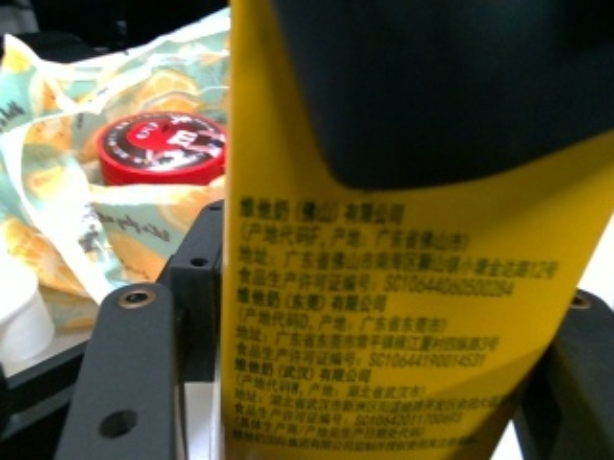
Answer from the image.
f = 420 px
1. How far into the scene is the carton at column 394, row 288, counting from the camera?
2.2 in
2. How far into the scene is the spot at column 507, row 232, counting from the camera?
2.1 in
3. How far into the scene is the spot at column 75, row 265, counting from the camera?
5.6 in
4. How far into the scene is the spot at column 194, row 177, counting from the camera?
7.5 in
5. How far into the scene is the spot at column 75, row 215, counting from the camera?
5.9 in
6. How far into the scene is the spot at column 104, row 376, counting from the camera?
2.2 in
